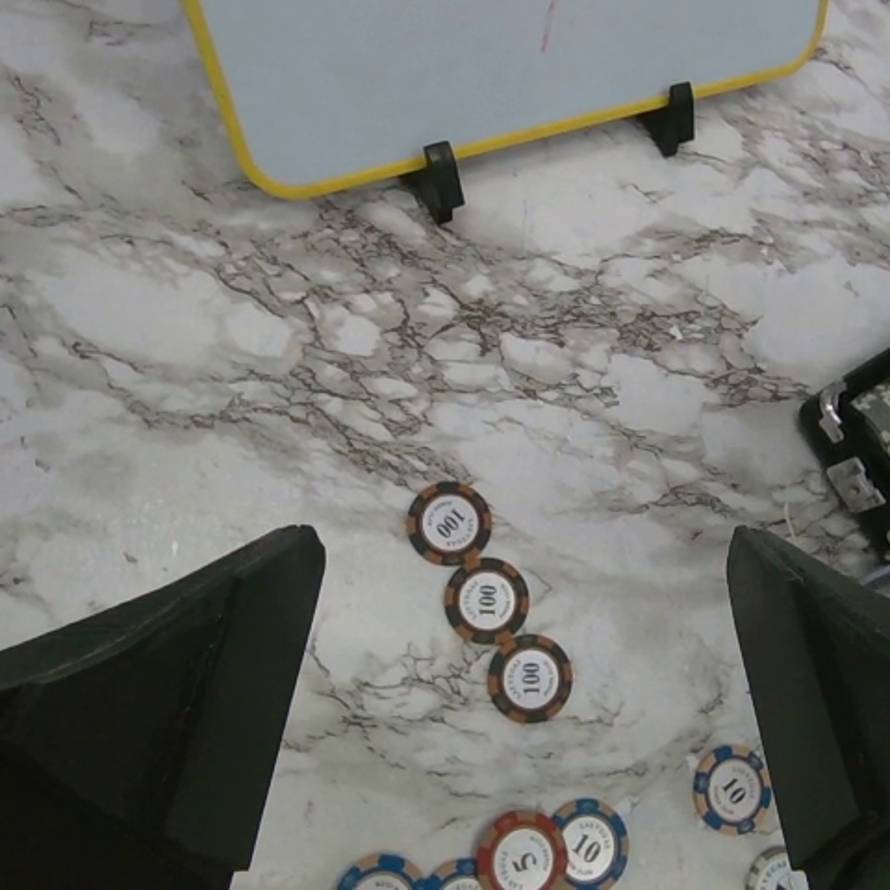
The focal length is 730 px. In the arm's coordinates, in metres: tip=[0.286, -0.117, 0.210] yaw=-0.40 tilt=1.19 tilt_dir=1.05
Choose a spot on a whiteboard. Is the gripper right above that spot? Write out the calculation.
Whiteboard: pixel (336, 91)
Going straight down, the gripper lands at: (416, 616)
Error right in the image ≈ -0.055 m
Error up in the image ≈ 0.224 m
Image right, in the arm's axes = (cos(yaw), sin(yaw)) = (cos(-0.40), sin(-0.40)) = (0.921, -0.389)
Image up, in the arm's axes = (-sin(yaw), cos(yaw)) = (0.389, 0.921)
Move = error right × image right + error up × image up = -0.055 × (0.921, -0.389) + 0.224 × (0.389, 0.921) = (0.036, 0.228) m
New position = tip + move = (0.286, -0.117) + (0.036, 0.228) = (0.322, 0.111) m
Distance to move = √(0.036² + 0.228²) = 0.231 m
Lined up (within 0.02 m)? 0.231 ≥ 0.02, so no
